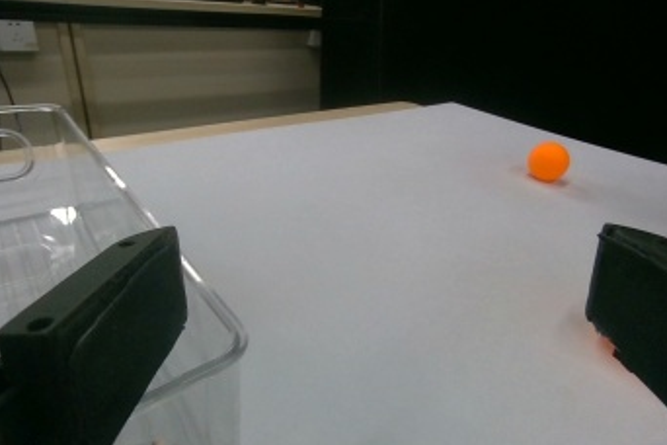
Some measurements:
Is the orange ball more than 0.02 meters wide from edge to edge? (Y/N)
Y
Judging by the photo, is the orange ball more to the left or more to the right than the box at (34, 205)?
Right
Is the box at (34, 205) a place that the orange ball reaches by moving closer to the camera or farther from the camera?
Closer
